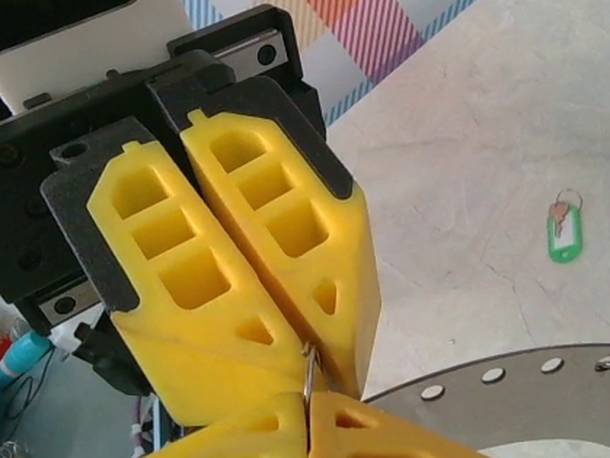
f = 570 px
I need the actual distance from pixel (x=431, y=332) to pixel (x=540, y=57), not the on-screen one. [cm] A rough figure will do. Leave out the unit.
29
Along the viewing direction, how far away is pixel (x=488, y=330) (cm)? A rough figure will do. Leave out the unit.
40
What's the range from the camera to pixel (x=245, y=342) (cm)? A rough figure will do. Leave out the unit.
10
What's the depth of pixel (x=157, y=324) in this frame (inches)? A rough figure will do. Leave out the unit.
4
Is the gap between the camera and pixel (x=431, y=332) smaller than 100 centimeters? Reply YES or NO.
YES.
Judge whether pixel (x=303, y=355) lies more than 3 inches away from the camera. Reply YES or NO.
YES.
